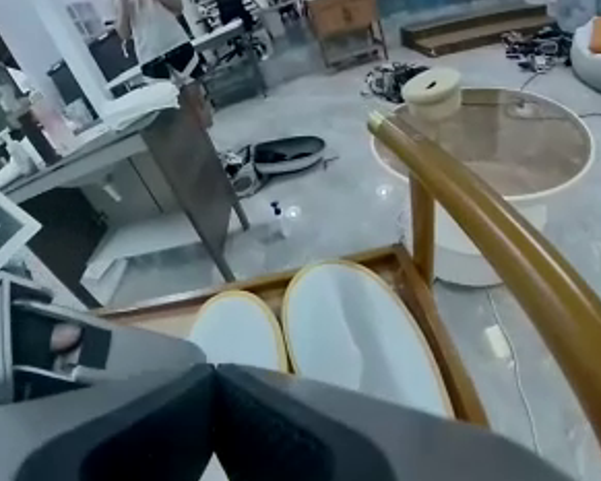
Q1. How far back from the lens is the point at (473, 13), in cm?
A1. Roughly 248.0 centimetres.

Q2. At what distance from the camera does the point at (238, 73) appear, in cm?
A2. It's 297.2 centimetres away.

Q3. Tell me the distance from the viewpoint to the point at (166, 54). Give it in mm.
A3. Somewhere near 1501 millimetres.

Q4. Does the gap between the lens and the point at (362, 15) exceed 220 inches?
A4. no

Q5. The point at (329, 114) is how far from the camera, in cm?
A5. Maybe 216.6 centimetres.

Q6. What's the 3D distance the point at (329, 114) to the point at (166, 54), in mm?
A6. Around 1191 millimetres.

